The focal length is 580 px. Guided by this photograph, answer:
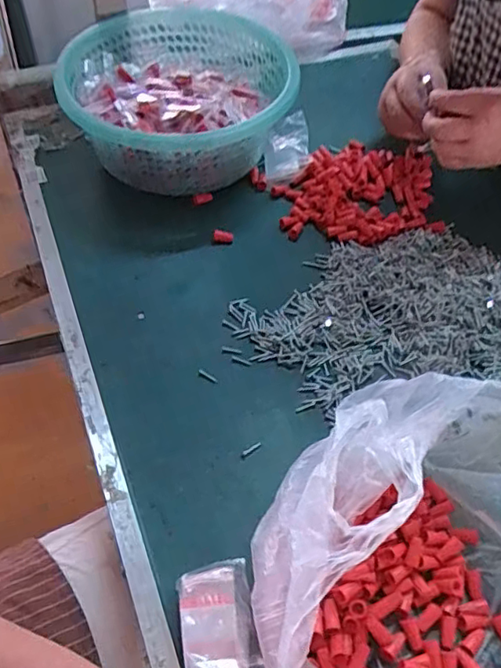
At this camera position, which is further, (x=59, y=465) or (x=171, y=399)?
(x=59, y=465)

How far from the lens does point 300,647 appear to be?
0.342m

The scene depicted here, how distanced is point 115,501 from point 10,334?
42.39 inches

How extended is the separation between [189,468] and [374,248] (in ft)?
1.093

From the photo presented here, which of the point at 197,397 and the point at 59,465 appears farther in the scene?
the point at 59,465

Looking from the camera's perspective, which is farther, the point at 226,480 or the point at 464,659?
the point at 226,480

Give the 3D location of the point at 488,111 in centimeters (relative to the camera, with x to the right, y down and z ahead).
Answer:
(24.4, -22.6, 64.5)

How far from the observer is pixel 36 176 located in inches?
29.03

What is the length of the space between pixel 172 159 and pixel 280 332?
22.9 centimetres

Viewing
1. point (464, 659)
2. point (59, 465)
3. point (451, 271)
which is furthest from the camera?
point (59, 465)

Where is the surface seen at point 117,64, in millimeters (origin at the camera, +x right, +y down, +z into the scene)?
(-177, -350, 791)

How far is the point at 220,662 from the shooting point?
0.389m

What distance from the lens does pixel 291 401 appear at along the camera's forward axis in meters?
0.548

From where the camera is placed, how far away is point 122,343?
0.579m

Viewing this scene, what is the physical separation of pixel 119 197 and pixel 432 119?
363mm

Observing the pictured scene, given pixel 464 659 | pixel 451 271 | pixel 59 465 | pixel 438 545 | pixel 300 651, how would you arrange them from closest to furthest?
pixel 300 651 < pixel 464 659 < pixel 438 545 < pixel 451 271 < pixel 59 465

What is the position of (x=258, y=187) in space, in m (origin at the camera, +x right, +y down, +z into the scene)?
(0.008, -0.177, 0.735)

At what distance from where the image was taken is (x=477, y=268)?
65.2 centimetres

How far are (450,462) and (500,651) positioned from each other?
14.5cm

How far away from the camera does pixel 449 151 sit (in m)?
0.666

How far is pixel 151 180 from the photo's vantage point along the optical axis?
68.9cm

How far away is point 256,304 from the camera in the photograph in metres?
0.615

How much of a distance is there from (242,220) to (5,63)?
0.459 m
